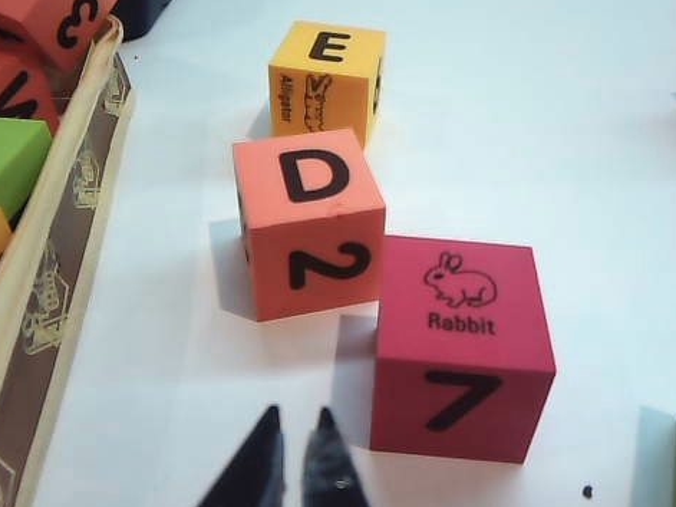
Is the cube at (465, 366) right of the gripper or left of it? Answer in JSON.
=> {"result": "right"}
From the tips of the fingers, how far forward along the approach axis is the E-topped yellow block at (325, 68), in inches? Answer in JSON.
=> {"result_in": 9.1}
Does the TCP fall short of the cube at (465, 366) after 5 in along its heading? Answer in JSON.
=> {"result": false}
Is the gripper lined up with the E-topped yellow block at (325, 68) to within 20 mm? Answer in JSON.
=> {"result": false}
